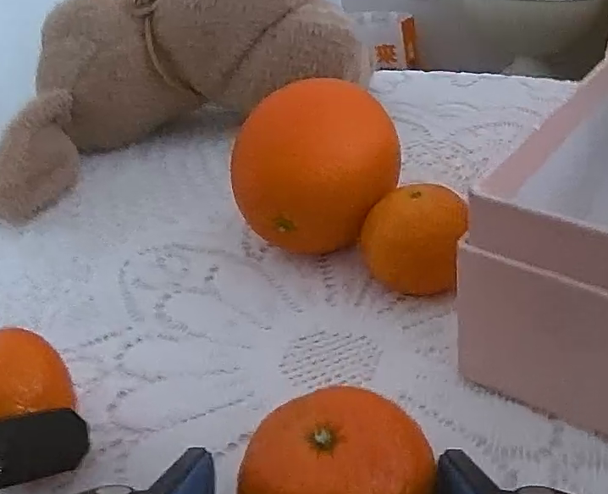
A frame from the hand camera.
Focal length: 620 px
Question: What is the distance between point (598, 253) and point (117, 247), measured point to point?
A. 22 cm
B. 36 cm
C. 59 cm
D. 96 cm
Answer: A.

Question: 20 cm — is point (130, 32) closer than that to the camera?
A. No
B. Yes
Answer: A.

Question: closer to camera: point (307, 437) or point (295, 236)?
A. point (295, 236)
B. point (307, 437)
Answer: B.

